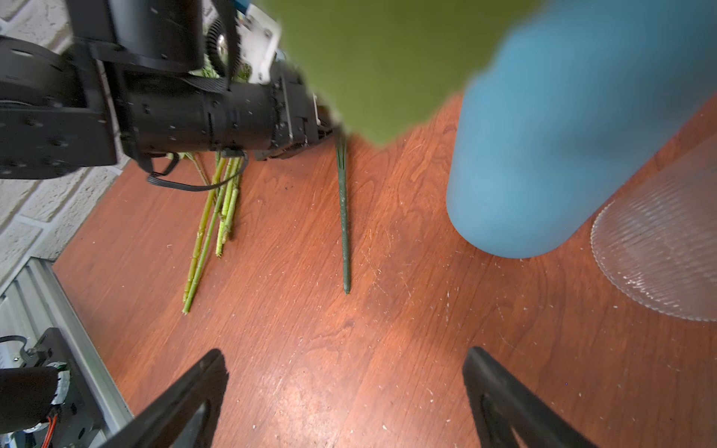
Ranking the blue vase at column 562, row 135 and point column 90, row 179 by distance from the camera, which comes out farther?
Point column 90, row 179 lies farther out.
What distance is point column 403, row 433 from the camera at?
It's roughly 194 mm from the lens.
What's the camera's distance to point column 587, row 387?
It's 170 mm away.
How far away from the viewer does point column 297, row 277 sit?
About 277 mm from the camera.
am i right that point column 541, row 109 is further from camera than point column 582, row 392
Nope.
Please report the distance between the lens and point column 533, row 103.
Estimated at 95 mm.
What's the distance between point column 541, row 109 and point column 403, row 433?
Roughly 219 mm.
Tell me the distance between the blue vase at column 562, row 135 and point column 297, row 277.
They're about 242 mm apart.
